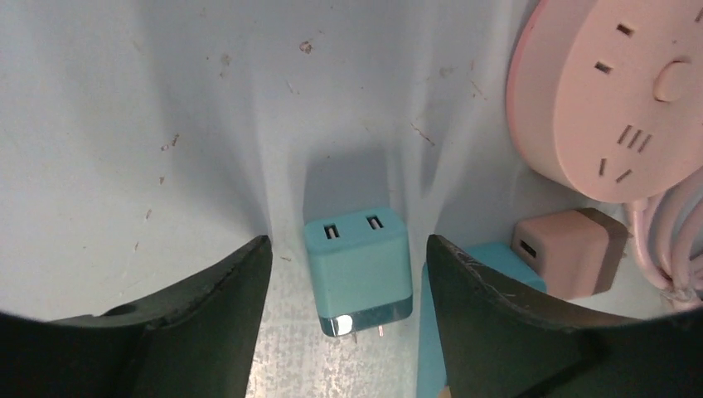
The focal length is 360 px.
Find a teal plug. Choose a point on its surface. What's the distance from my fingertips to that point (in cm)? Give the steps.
Where the fingertips would meet: pixel (348, 242), depth ≈ 14.9 cm
Teal plug: pixel (357, 248), depth ≈ 13.5 cm
Ahead = object depth − fingertip depth = 13.5 − 14.9 = -1.4 cm
Right of the fingertips ≈ 0.4 cm
Down from the fingertips ≈ 0.1 cm
Distance = √(ahead² + right² + down²) = √((-1.4)² + 0.4² + 0.1²) = 1.5 cm
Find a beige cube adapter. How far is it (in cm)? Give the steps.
Location: (569, 242)
Opposite edges: (526, 262), (624, 245)
Size in pixels = √((624 − 526)² + (262 − 245)²) = 99 px
Physical size ≈ 4.6 cm
Distance from the camera = focal length × physical size / size in pixels = 360 × 4.6 / 99 = 16.7 cm
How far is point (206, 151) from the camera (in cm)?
13.1
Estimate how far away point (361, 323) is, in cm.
14.8
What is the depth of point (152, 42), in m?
0.113
